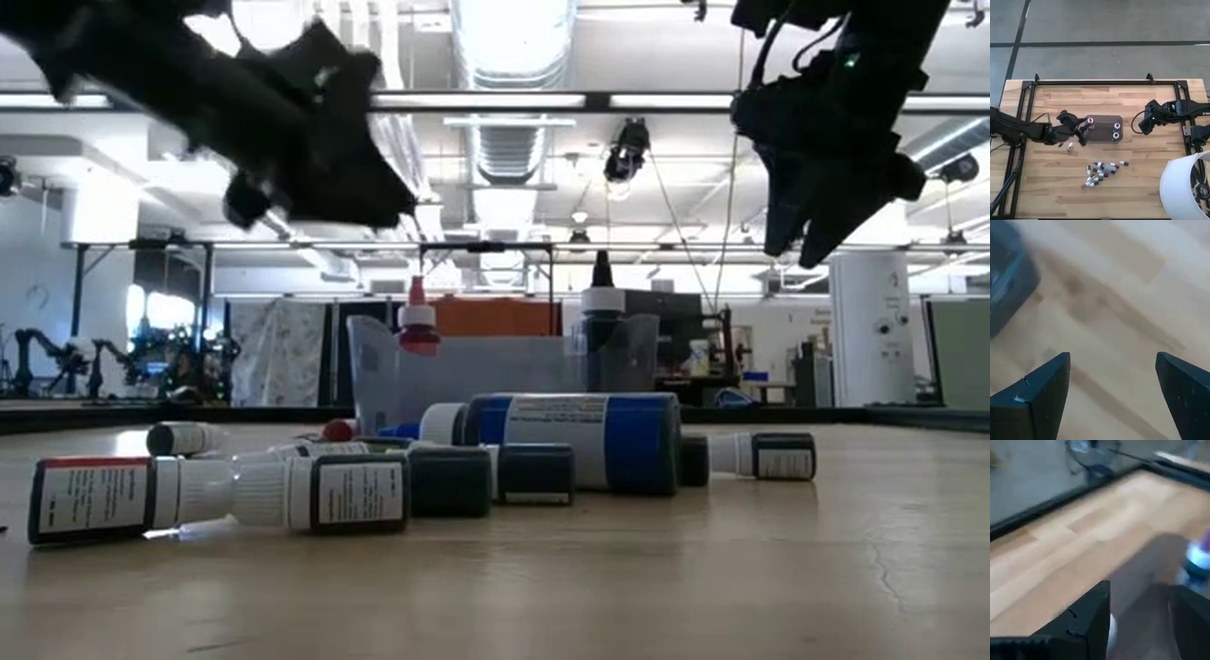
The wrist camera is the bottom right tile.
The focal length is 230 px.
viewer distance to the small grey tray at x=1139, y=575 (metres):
0.36
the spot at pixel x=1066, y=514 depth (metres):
0.49
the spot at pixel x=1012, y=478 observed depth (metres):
2.73
